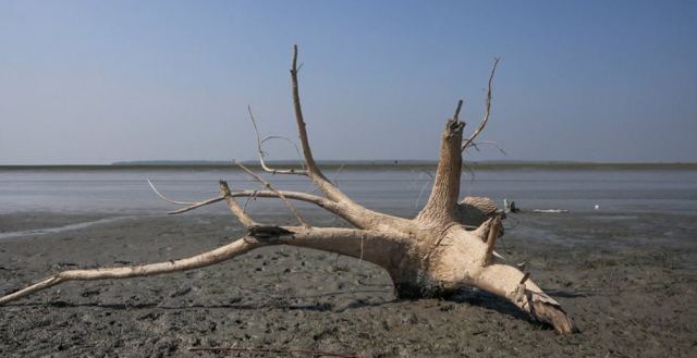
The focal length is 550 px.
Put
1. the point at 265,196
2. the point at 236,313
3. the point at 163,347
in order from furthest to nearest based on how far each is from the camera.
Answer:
1. the point at 265,196
2. the point at 236,313
3. the point at 163,347

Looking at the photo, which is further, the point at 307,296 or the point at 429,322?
the point at 307,296

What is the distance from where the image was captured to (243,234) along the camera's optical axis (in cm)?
952

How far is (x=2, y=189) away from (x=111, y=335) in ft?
74.7

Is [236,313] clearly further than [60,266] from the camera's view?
No

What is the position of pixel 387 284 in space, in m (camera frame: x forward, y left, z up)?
(5.77, -0.41, -1.11)

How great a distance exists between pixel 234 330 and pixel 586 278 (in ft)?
12.8

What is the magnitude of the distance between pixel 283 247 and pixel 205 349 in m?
4.34

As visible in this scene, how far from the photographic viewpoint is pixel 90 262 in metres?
7.05

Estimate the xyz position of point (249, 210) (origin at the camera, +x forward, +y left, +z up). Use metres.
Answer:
(13.31, 2.40, -0.77)

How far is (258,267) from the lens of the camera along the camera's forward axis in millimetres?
6621

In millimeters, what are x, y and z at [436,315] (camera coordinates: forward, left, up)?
(4500, -720, -1119)

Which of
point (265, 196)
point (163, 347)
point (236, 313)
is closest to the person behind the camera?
point (163, 347)

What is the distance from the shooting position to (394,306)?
189 inches

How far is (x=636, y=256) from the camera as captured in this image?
736 centimetres

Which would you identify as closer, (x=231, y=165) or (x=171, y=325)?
(x=171, y=325)

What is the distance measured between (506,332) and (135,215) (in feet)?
33.7

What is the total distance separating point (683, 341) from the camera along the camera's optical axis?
12.8 feet

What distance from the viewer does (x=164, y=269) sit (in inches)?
200

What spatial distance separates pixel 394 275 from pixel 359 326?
3.33 ft

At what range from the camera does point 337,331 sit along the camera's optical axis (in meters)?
4.13

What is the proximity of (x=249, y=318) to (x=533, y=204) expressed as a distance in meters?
11.8

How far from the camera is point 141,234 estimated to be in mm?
9461
